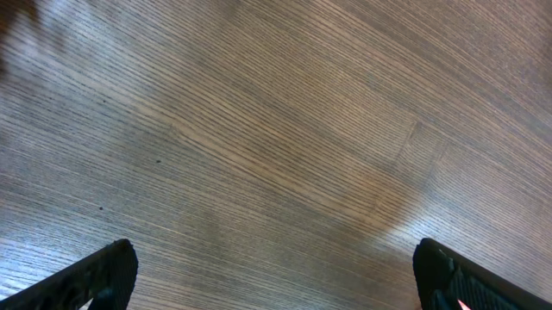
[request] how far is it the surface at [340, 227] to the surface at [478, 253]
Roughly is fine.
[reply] 15 cm.
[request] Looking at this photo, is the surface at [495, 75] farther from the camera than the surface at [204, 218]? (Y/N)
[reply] Y.
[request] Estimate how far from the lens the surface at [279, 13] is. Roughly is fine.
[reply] 19 cm.
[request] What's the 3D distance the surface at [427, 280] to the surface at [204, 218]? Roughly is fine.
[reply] 14 cm.
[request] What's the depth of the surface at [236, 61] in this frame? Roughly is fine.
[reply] 19 cm.
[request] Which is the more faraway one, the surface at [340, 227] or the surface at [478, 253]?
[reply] The surface at [478, 253].
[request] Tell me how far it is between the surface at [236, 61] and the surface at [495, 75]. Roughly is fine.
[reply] 23 cm.
